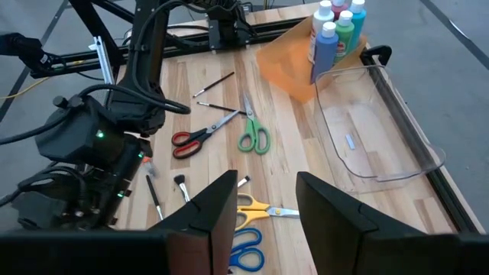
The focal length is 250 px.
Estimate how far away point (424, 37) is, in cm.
201.2
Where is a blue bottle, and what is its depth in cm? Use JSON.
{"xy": [326, 40], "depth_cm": 55.4}
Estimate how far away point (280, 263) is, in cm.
44.3
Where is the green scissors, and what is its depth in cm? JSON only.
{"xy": [255, 128], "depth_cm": 60.3}
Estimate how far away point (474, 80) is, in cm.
171.3
